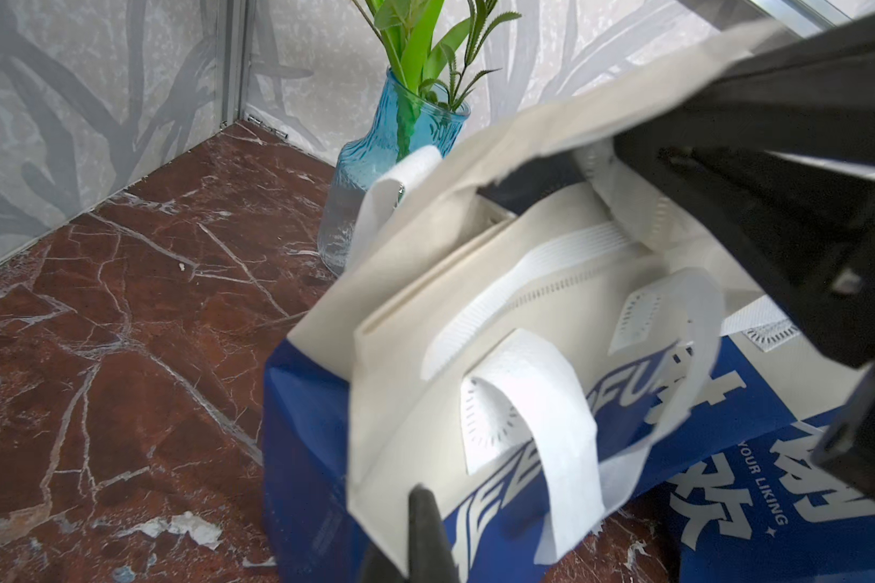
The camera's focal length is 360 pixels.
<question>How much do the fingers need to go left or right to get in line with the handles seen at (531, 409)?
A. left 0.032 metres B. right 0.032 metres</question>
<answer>B</answer>
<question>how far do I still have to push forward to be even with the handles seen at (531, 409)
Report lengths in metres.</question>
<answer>0.010 metres</answer>
